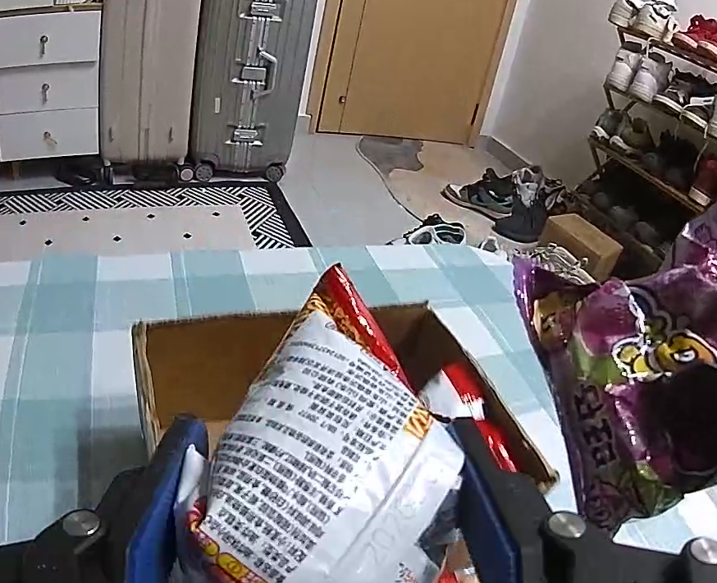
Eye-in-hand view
how much further is point (575, 92) than point (180, 284) from the cam 1.88 metres
Which is nearest the camera out of point (489, 238) and point (338, 134)? point (489, 238)
Which object, point (437, 393) or point (549, 75), has more distance to the camera? point (549, 75)
Report the depth value at point (49, 58). 1.45 metres
What distance separates point (338, 134) from point (437, 393)? 2.69 metres
how far apart point (180, 284) and point (549, 75) 2.74 metres
